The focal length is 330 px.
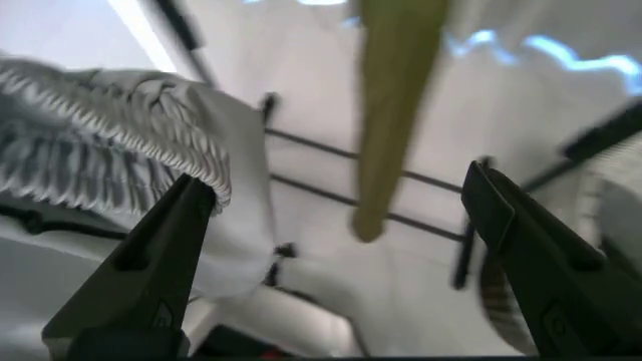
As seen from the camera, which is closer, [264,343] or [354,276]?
[264,343]

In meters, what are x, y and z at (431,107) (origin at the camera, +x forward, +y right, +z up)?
(1.080, 0.375, 0.246)

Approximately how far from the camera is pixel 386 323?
34.88 inches

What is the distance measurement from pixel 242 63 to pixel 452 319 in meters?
1.085

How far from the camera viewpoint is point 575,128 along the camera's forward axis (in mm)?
1021

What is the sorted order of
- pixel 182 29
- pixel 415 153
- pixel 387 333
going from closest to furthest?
pixel 182 29
pixel 387 333
pixel 415 153

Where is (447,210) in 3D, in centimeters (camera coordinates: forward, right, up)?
(96.7, 38.4, -8.7)

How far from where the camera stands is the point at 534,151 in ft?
3.297

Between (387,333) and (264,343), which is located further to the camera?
(387,333)

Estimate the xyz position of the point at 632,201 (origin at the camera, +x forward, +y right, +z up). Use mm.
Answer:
(662, 651, -41)

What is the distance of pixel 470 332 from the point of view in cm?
86.5

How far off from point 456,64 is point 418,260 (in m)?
0.693

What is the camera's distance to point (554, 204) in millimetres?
564

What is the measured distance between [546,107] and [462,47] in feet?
1.125

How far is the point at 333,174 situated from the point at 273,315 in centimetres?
48.4

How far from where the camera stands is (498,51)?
1.115 m

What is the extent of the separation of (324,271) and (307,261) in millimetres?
57

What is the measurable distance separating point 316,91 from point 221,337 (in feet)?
2.662

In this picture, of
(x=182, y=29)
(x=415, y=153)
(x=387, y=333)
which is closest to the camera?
(x=182, y=29)

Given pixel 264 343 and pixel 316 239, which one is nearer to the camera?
pixel 264 343

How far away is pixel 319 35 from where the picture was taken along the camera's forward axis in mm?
1203

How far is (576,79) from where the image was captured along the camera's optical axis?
42.05 inches

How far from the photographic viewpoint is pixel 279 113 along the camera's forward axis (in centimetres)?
110.7
